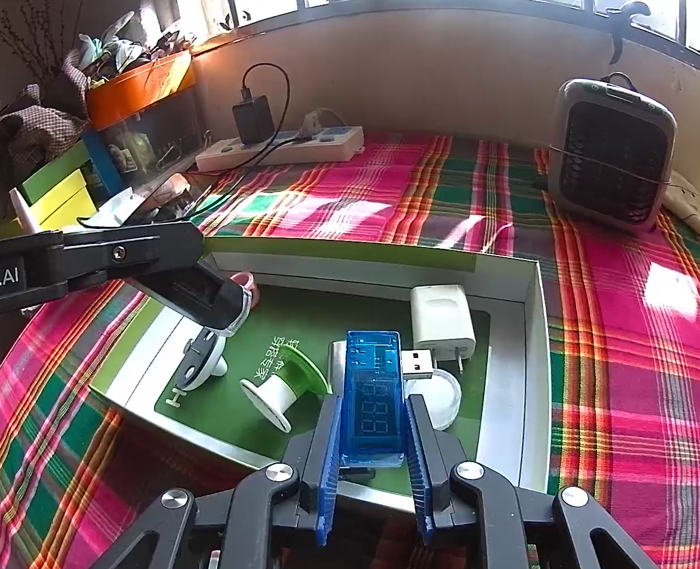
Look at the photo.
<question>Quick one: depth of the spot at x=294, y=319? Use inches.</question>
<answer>8.8 inches</answer>
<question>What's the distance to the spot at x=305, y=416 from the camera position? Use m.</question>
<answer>0.170 meters</answer>
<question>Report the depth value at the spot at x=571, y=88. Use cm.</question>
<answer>22.0 centimeters</answer>
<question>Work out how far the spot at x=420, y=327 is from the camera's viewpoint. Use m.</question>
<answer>0.177 meters</answer>
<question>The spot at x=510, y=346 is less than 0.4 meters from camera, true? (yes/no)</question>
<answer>Yes</answer>
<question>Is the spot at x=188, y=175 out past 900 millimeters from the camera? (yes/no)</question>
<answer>No</answer>
